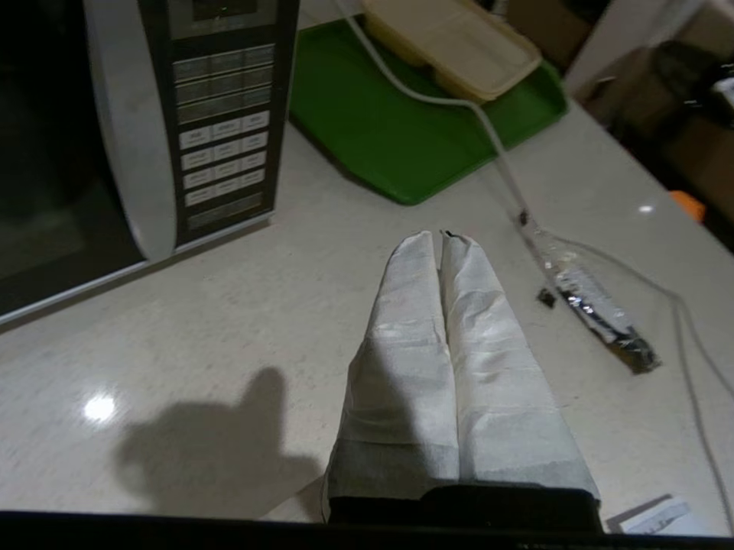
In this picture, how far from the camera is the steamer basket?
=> I'd need a view that shows the steamer basket, and this one doesn't.
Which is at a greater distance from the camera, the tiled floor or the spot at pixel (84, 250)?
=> I'd need a view that shows the tiled floor, and this one doesn't.
